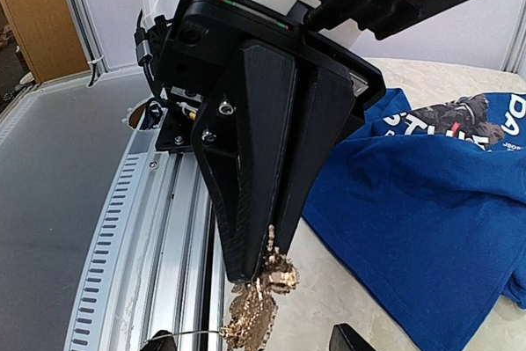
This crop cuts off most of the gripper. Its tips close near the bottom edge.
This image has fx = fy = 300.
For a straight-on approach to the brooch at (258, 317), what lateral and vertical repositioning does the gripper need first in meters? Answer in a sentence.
Shift 0.002 m right and 0.019 m up.
